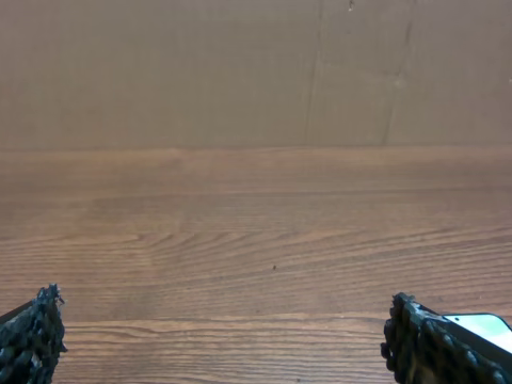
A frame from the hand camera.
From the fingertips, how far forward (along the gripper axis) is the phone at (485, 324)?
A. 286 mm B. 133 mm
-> B
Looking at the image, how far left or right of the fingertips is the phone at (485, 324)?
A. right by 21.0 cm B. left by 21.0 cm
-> A
